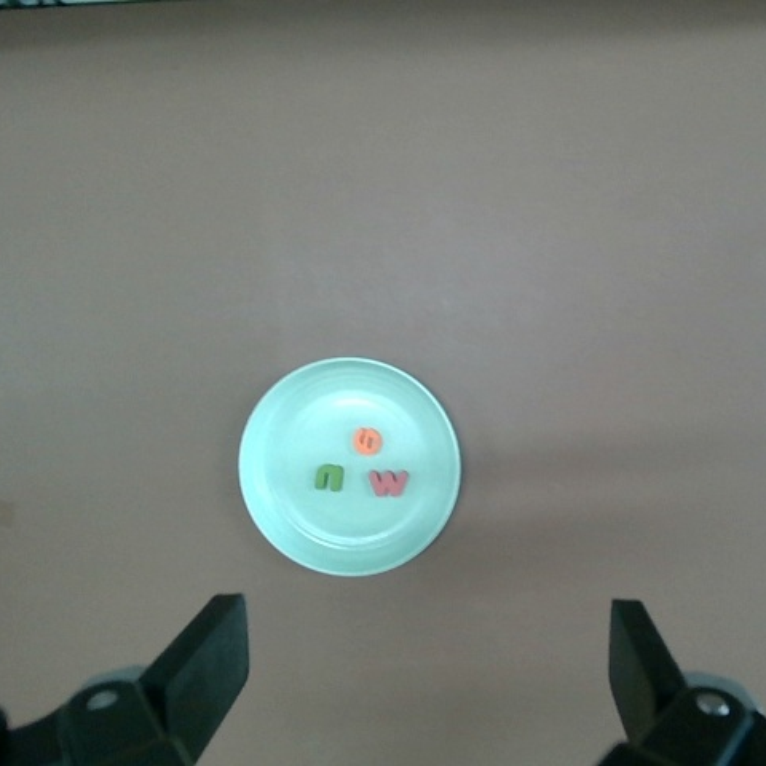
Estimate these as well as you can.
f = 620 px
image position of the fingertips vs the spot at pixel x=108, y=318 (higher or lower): Lower
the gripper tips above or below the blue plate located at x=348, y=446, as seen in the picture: Below
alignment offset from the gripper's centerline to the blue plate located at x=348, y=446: Left 10 centimeters; down 4 centimeters
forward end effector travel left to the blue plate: 41 centimeters
